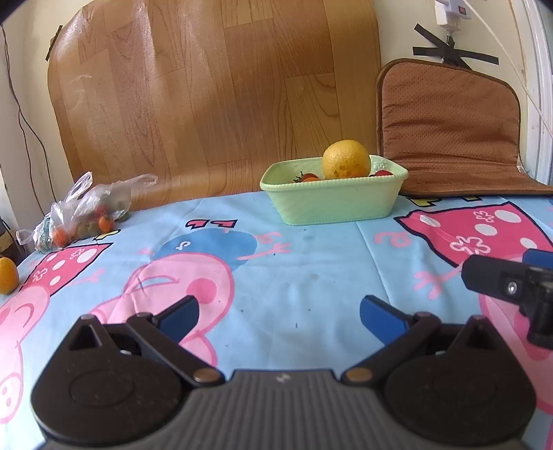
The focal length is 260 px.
Q1. Give me the range from the camera to point (219, 153).
A) 33.8 cm B) 68.2 cm C) 23.8 cm D) 48.0 cm
A1. D) 48.0 cm

Q2. Give me the range from the camera to point (150, 154).
A) 48.4 cm B) 71.1 cm C) 33.0 cm D) 22.5 cm
A2. A) 48.4 cm

Q3. Give me the range from the camera to point (179, 268).
A) 36.8 cm B) 17.3 cm C) 25.2 cm
A3. C) 25.2 cm

Q4. Give me the range from the camera to point (321, 54).
A) 17.1 cm B) 35.9 cm
A4. B) 35.9 cm

Q5. Give me the range from the camera to point (301, 17).
A) 31.9 cm B) 19.6 cm
A5. A) 31.9 cm

